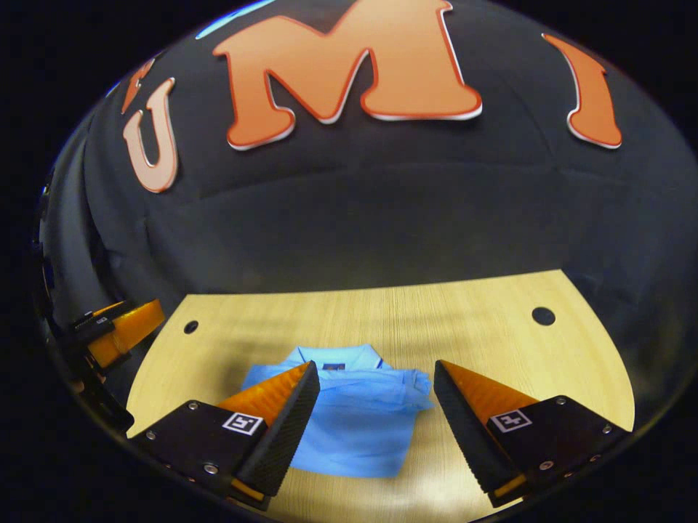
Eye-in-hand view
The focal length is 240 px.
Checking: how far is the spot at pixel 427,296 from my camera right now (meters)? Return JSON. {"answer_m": 0.476}
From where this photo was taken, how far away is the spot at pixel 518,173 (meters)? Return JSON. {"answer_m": 0.305}
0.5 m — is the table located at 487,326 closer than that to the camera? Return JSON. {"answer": true}
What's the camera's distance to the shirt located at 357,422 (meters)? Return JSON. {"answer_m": 0.258}
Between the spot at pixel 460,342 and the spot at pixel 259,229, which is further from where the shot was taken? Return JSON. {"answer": "spot at pixel 259,229"}
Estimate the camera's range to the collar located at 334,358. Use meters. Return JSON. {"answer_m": 0.379}
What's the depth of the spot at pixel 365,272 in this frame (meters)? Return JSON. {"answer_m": 0.500}
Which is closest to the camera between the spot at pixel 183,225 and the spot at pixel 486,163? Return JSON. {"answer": "spot at pixel 486,163"}
